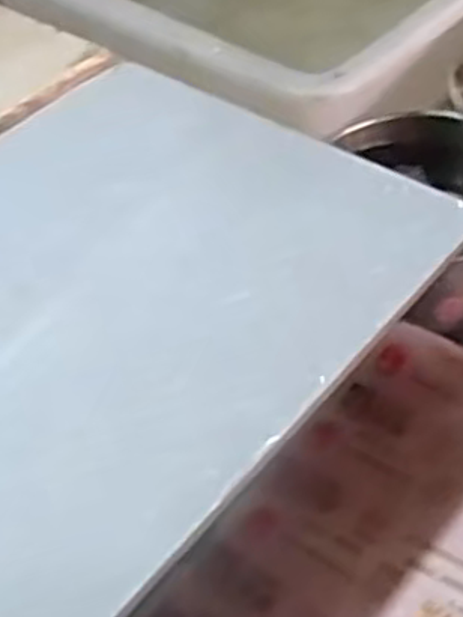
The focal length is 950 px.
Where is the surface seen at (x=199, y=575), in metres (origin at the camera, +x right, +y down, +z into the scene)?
(-0.016, 0.131, 0.463)

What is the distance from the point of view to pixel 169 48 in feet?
1.90

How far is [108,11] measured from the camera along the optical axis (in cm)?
62.0

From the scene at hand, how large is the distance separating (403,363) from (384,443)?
49 mm

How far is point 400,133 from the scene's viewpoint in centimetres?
58.3

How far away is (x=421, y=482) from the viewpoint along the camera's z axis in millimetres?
495

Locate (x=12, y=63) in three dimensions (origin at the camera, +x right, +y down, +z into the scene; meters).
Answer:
(-0.123, -0.138, 0.555)

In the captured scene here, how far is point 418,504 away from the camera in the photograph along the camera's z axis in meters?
0.49

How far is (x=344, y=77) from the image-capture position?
21.21 inches

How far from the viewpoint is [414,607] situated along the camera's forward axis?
445mm

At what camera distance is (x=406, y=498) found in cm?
48.9

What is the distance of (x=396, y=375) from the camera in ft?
1.72

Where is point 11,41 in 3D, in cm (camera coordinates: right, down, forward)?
(-12.9, -15.6, 57.4)
